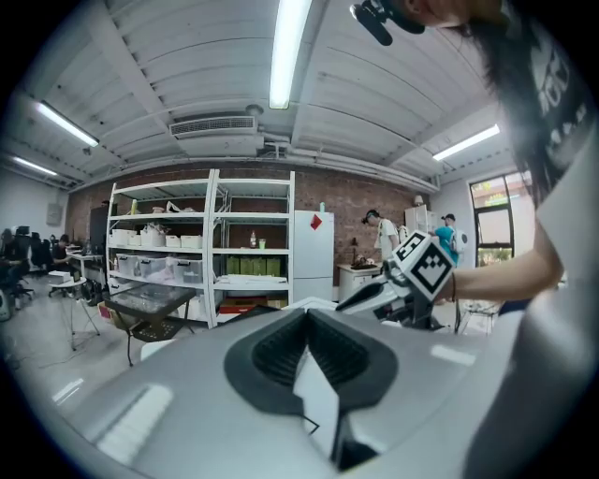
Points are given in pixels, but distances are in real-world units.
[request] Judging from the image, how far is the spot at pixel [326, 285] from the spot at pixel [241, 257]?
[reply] Approx. 3.9 feet
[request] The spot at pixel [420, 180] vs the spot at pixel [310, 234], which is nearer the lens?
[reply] The spot at pixel [310, 234]
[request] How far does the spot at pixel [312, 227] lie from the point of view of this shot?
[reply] Approx. 5.9 feet
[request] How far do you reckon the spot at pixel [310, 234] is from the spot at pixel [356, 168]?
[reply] Approx. 5.5 feet
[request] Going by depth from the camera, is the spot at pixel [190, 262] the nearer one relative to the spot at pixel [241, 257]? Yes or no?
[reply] Yes
